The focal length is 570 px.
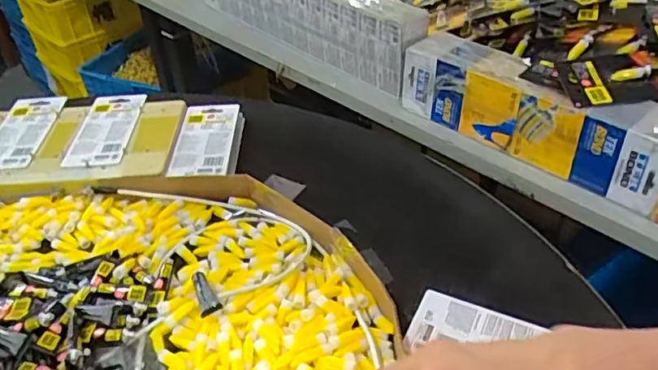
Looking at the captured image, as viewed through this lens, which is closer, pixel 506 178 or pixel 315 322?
pixel 315 322

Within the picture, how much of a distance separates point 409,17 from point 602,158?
315 mm

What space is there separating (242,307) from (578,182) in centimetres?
40.7

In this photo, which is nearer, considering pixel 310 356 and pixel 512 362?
pixel 512 362

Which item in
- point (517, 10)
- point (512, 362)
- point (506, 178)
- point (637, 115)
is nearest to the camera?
point (512, 362)

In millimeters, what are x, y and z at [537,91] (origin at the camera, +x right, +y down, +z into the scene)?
(242, -109, 660)

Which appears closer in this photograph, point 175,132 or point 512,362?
point 512,362

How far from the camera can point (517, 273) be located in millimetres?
569

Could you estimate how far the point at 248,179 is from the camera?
63.9 centimetres

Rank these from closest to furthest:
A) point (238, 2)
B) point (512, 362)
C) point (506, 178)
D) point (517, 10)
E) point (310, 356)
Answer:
point (512, 362)
point (310, 356)
point (506, 178)
point (517, 10)
point (238, 2)

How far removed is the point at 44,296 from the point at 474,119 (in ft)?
1.743

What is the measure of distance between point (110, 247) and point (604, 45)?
61.5 centimetres

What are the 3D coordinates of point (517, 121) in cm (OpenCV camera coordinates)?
(22.5, -7.6, 67.8)

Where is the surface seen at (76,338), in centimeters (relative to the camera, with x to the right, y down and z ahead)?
(-21.5, 13.1, 48.4)

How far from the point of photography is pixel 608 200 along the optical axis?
631 millimetres

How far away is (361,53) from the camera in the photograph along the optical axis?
0.840 m

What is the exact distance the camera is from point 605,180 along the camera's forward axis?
2.064 feet

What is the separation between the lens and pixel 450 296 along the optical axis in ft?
1.659

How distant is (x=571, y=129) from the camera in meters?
0.633

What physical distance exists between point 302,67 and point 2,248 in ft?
1.827

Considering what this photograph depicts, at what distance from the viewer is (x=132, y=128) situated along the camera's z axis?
0.716 m

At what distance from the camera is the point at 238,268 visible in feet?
1.852

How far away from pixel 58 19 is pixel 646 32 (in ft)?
5.949
